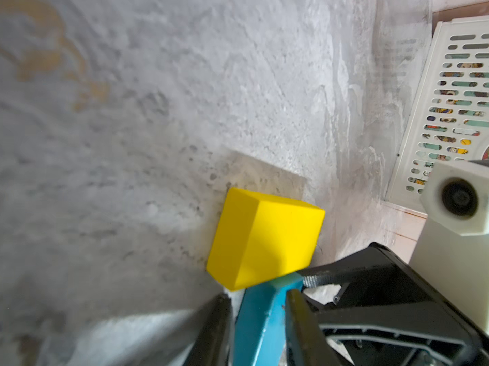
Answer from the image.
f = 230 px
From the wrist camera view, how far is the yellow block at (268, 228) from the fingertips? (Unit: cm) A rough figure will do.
3 centimeters

